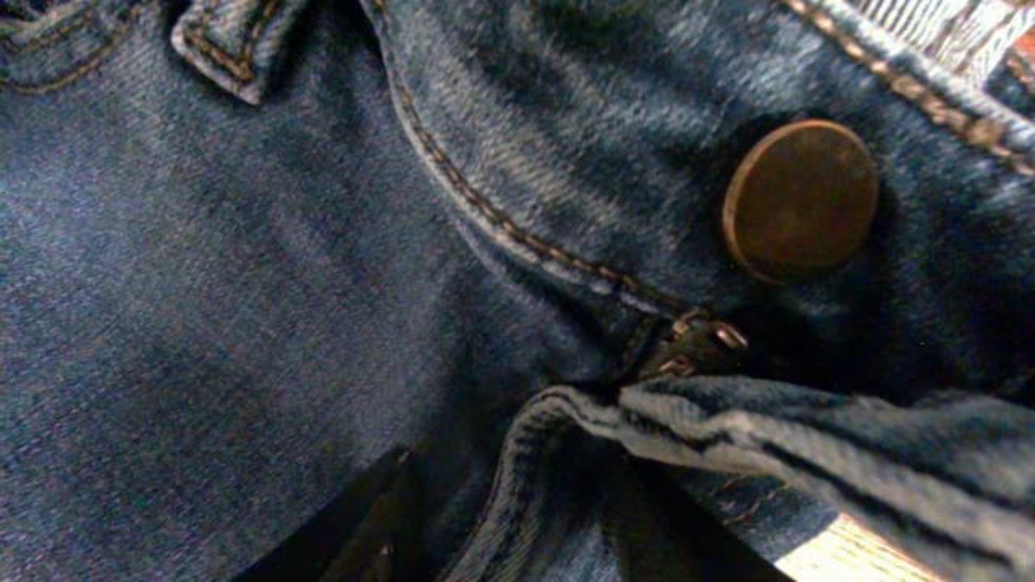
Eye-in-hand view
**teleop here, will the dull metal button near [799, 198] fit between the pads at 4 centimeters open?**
yes

